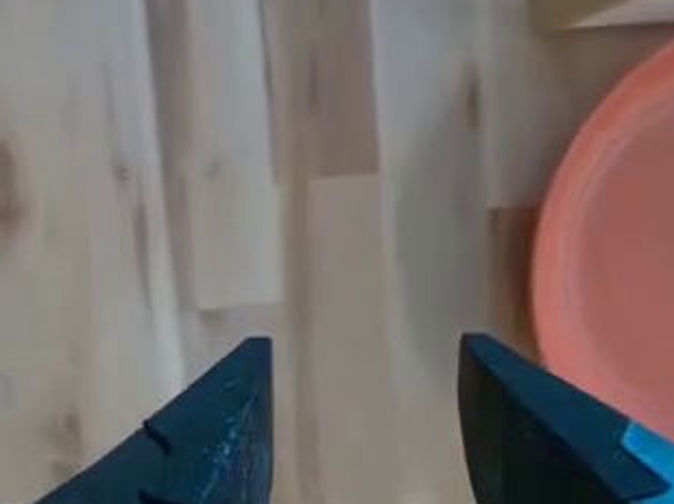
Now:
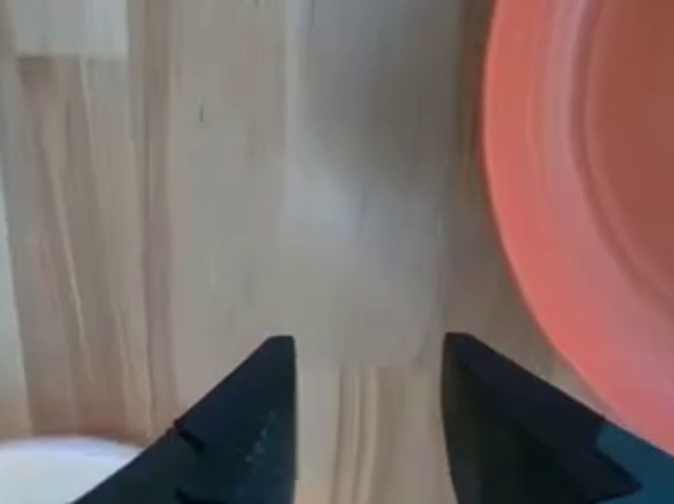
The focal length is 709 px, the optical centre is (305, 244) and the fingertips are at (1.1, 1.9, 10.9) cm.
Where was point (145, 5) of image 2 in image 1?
[293, 269]
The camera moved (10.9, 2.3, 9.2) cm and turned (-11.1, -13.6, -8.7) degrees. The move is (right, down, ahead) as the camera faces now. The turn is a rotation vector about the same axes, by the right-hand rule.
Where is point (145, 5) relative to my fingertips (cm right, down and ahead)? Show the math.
Match in image 1: (293, 269)
Lens distortion: small
Corrected for the turn = (293, 269) rotated by (11.1, 13.6, 8.7) degrees = (472, 140)
Disparity in x = 472 − 145 = 327 px
Pixels from centre = 472 − 305 = 167 px
Depth = (focal length × move right − pixels from centre × move ahead) ÷ disparity = (709 × 10.9 − 167 × 9.2) ÷ 327 = (7728.1 − 1536.4) ÷ 327 = 6191.7 ÷ 327 = 18.9 cm
Right of the camera = (x − centre x) × depth ÷ focal length = (145 − 305) × 18.9 ÷ 709 = -4.3 cm
Down from the camera = (y − centre y) × depth ÷ focal length = (5 − 244) × 18.9 ÷ 709 = -6.4 cm
Offset = (right, down, depth) − fingertips = (-4.3, -6.4, 18.9) − (1.1, 1.9, 10.9) = (-5.4, -8.3, 8.0) cm
Between the fingers? no
